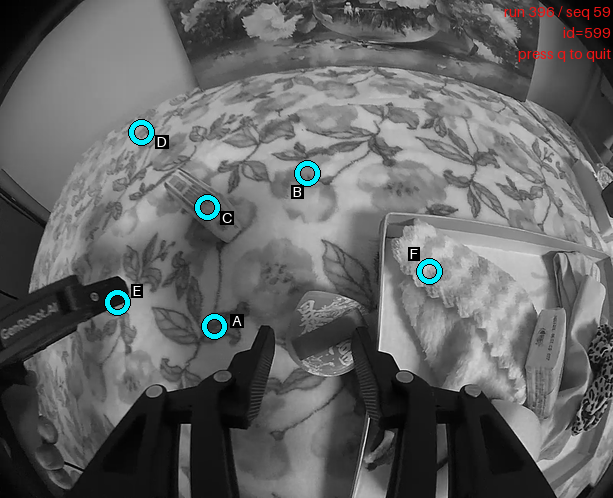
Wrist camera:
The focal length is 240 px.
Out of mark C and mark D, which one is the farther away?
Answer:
That would be mark D.
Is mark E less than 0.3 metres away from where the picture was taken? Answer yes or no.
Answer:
Yes.
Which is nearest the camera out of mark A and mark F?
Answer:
Mark F is nearer.
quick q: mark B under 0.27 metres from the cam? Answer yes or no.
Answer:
Yes.
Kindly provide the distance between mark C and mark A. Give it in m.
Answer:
Looks like 0.087 metres.
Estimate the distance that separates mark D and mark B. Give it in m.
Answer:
approx 0.365 metres
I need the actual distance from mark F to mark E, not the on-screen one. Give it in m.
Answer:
They're about 0.196 metres apart.
